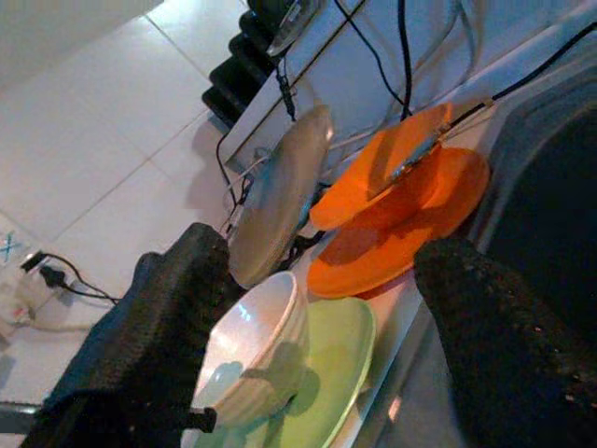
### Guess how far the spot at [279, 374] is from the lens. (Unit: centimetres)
That's 28 cm.

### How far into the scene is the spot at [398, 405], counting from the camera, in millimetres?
Roughly 222 mm.

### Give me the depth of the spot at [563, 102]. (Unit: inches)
13 in.

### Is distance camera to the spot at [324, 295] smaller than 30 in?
Yes

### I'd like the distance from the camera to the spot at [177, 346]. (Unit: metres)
The depth is 0.07 m.

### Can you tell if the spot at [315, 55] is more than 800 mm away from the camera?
No

